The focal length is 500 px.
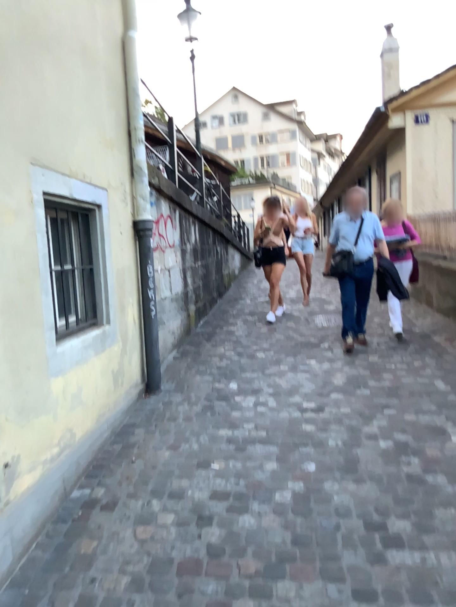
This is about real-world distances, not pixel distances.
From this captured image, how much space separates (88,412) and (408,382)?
2445 mm

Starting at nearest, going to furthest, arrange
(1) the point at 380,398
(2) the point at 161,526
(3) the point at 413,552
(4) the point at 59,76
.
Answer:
(3) the point at 413,552, (2) the point at 161,526, (4) the point at 59,76, (1) the point at 380,398

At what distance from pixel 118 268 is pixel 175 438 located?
4.21 feet

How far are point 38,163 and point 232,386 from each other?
2249mm

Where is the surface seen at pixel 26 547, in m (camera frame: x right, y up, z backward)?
(-0.85, -1.06, -2.12)

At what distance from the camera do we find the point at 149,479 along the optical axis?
2.63 metres

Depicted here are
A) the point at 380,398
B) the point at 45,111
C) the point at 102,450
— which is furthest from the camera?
the point at 380,398

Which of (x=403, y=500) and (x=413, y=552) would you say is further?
(x=403, y=500)

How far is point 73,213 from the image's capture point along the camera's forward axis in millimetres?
2986

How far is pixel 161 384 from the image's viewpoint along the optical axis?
13.5 feet

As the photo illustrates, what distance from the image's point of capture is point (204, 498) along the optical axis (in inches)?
95.7

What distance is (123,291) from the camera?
12.0 ft

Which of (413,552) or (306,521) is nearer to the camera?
(413,552)

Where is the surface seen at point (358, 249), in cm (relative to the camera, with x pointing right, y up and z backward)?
(129, 47, -493)

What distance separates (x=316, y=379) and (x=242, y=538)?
2.07m

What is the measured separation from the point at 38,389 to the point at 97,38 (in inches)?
91.5

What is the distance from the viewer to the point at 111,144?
3471 millimetres

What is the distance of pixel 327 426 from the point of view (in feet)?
10.4

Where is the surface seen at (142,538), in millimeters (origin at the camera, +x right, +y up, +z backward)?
(-361, -1032, -2150)

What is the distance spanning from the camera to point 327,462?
8.95 ft

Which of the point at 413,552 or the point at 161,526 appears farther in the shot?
the point at 161,526

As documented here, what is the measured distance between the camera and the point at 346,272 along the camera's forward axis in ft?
16.1

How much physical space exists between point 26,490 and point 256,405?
1.76 m
